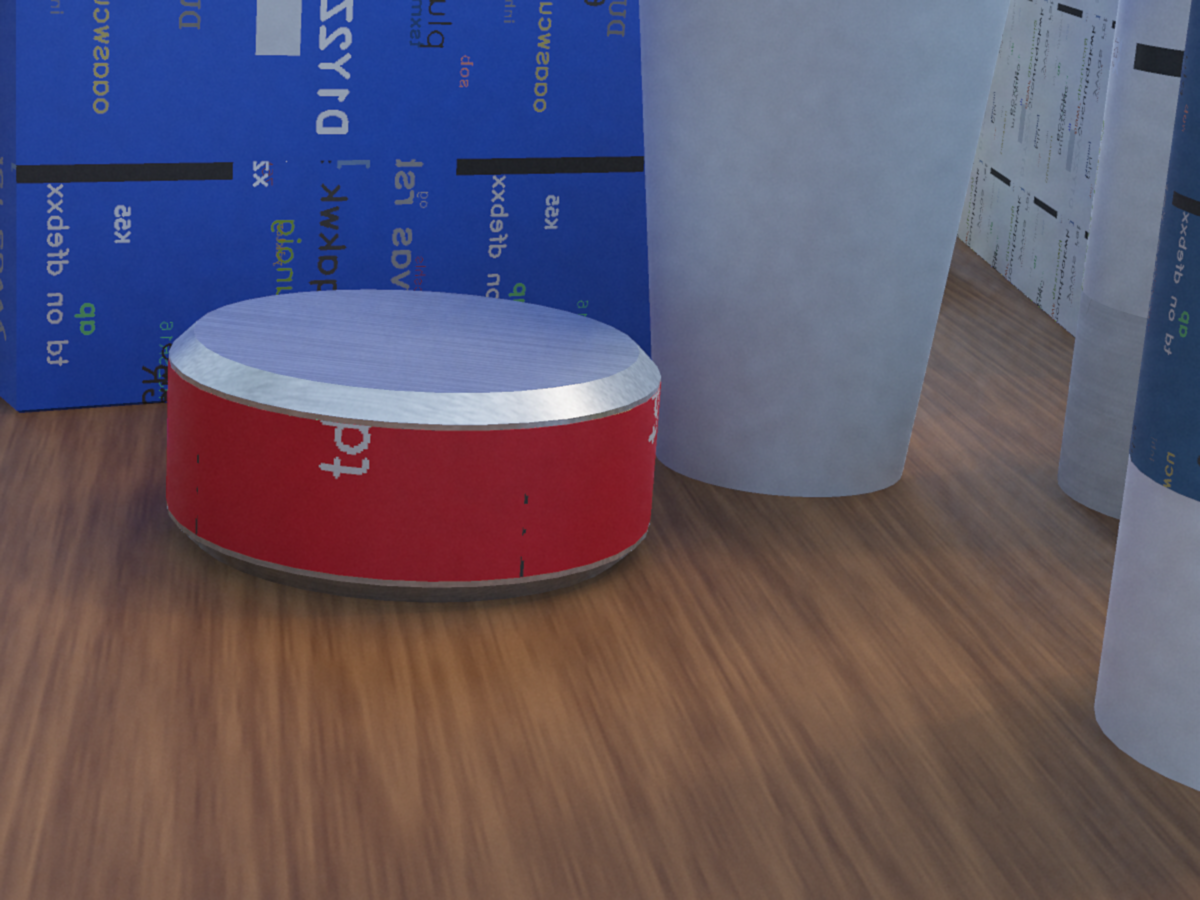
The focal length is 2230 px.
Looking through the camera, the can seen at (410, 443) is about 35 cm away.
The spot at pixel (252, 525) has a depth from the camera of 36 cm.
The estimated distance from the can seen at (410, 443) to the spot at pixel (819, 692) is 7 cm.
